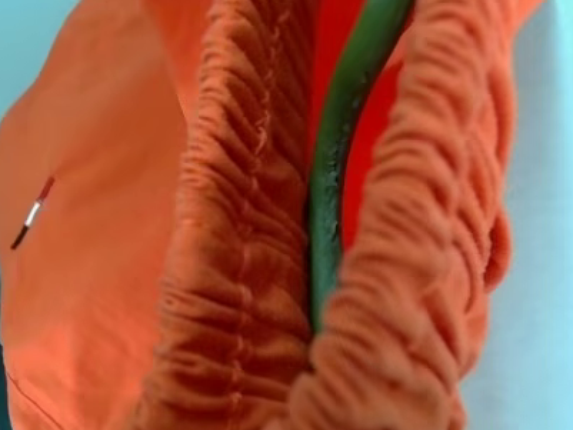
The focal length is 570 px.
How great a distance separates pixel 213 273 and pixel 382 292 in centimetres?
3.3

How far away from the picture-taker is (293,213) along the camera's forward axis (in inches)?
4.54

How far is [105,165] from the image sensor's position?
21.5cm

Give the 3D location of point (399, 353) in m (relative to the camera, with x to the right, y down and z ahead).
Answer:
(0.017, 0.021, 0.087)

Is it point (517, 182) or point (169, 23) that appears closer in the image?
point (169, 23)

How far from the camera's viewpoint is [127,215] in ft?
0.666

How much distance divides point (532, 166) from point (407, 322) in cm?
19.2

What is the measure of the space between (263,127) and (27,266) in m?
0.136

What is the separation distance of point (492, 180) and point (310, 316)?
0.131 ft

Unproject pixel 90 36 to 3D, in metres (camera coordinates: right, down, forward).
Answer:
(-0.086, -0.079, 0.247)

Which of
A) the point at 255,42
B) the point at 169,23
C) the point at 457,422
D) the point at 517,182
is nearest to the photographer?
the point at 457,422

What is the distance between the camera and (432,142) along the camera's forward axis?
0.317 feet

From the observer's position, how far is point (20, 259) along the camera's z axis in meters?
0.212

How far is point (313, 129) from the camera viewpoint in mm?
123

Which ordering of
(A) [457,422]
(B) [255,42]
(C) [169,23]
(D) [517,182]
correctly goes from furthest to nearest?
1. (D) [517,182]
2. (C) [169,23]
3. (B) [255,42]
4. (A) [457,422]

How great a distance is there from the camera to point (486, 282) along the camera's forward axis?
111 mm

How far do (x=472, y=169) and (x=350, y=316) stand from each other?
0.110 ft

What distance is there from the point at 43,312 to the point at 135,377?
45 mm

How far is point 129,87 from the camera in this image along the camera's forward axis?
22.6 centimetres

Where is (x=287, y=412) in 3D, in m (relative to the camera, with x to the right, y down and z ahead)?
(0.000, 0.029, 0.082)

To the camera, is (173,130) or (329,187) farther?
(173,130)

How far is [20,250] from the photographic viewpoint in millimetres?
214

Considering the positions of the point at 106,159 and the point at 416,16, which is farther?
the point at 106,159
